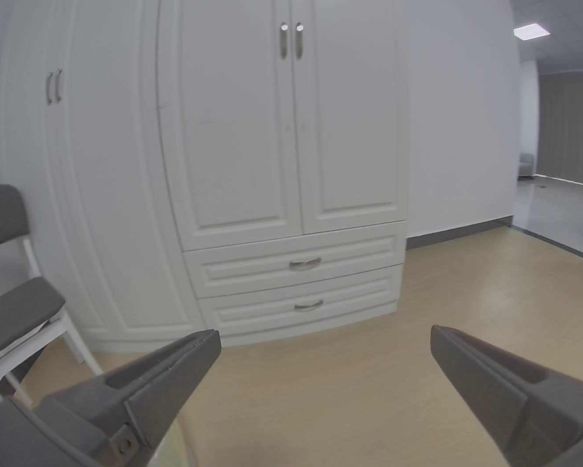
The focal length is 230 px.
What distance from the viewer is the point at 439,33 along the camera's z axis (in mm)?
949

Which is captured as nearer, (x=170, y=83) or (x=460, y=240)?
(x=170, y=83)

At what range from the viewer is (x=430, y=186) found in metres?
1.349

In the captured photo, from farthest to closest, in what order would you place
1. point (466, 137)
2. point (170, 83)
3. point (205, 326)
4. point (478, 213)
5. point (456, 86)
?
point (478, 213)
point (466, 137)
point (456, 86)
point (205, 326)
point (170, 83)

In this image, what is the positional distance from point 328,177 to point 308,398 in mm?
710

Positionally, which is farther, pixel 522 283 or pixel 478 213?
pixel 478 213

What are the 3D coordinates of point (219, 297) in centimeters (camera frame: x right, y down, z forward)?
(-25.6, 22.4, 79.4)

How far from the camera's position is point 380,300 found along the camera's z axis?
0.906m

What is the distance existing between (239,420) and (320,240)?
63.3 cm

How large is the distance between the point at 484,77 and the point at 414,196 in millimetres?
1074

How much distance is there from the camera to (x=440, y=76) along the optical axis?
1065mm

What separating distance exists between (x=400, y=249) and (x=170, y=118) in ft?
2.931

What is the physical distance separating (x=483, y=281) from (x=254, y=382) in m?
1.255

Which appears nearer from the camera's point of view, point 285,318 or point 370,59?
point 370,59

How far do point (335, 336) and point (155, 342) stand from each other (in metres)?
0.747

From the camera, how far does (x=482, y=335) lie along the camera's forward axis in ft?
2.307

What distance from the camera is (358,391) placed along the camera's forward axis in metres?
0.643

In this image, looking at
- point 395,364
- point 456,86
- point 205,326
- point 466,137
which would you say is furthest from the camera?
point 466,137

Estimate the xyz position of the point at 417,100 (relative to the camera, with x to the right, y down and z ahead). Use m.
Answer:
(0.751, -0.803, 1.122)

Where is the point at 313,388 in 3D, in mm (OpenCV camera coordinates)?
(61, 514, 684)

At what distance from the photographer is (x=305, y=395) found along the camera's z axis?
0.663 meters

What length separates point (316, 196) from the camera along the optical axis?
0.714 m

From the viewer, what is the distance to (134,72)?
50.7 centimetres
